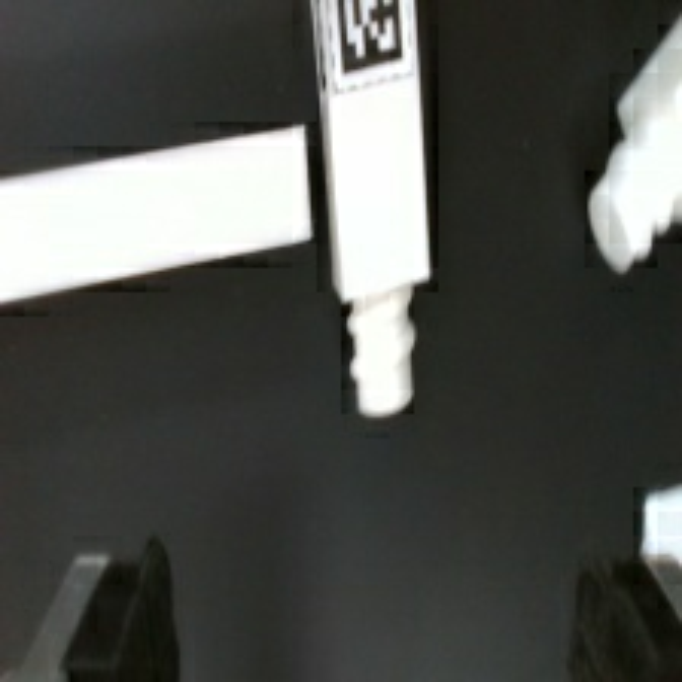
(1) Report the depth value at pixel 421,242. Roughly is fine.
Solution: Around 16 centimeters
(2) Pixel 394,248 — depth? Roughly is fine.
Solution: Around 16 centimeters
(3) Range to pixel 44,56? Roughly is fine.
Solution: Around 17 centimeters
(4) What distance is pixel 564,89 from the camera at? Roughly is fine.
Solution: Around 20 centimeters
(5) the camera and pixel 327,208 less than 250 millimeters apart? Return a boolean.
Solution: True
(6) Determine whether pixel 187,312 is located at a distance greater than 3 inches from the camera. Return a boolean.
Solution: True
